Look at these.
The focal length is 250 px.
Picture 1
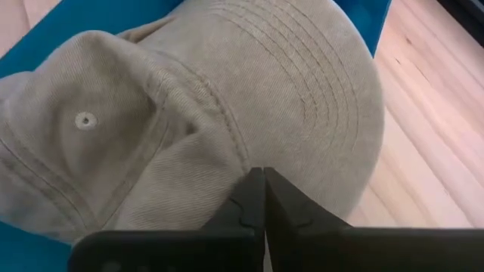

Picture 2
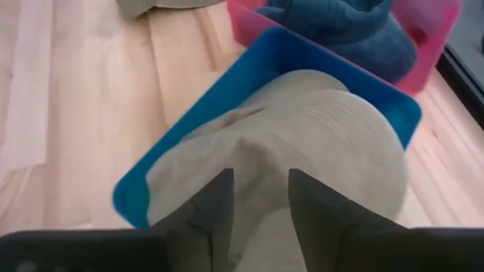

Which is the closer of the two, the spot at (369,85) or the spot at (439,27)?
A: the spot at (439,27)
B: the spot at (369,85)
B
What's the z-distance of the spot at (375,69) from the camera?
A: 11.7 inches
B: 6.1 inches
A
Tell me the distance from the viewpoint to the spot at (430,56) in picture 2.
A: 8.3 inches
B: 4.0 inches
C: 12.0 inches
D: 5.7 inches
C
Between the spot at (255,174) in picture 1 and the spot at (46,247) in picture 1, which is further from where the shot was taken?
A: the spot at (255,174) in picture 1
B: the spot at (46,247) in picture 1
B
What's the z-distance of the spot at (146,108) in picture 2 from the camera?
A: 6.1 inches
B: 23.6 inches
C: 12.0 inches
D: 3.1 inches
C
